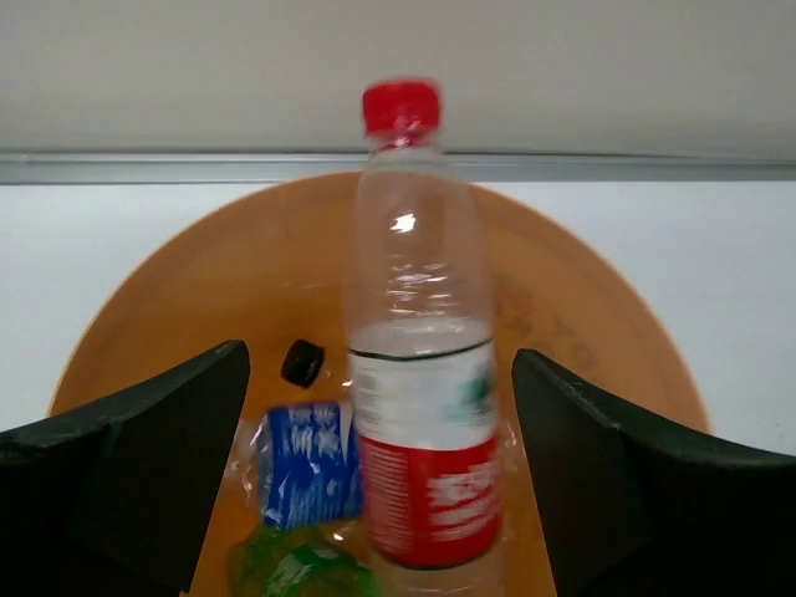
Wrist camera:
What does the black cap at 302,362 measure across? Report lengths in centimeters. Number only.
2.4

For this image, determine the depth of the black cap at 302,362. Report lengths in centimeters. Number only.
32.6

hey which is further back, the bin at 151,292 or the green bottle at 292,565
green bottle

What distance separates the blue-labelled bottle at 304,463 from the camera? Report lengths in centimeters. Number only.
26.3

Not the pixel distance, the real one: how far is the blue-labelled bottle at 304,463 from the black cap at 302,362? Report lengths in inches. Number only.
3.1

